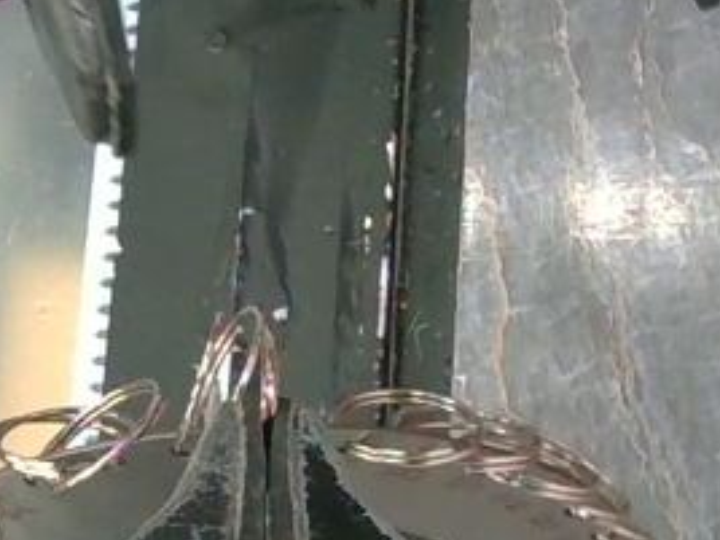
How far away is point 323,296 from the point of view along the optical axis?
0.453 metres

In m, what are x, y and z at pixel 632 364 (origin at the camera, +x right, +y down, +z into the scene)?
(0.098, 0.034, 0.426)

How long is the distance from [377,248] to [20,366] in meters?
0.157

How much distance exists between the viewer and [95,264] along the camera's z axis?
1.560ft

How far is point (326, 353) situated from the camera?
1.474ft

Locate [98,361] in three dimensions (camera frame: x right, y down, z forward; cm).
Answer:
(-10.7, 3.7, 46.7)

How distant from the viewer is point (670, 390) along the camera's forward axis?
0.422m

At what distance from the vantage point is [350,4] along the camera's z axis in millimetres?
474

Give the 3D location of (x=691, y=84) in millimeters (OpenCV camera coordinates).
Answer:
(123, -69, 441)

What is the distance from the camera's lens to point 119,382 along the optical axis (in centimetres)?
46.3

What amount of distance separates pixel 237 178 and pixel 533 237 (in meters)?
0.120

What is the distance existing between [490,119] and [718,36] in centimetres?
8.9

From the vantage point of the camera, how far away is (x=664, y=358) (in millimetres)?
424

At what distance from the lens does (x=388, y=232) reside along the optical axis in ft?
1.490

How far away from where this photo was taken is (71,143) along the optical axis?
0.489 metres
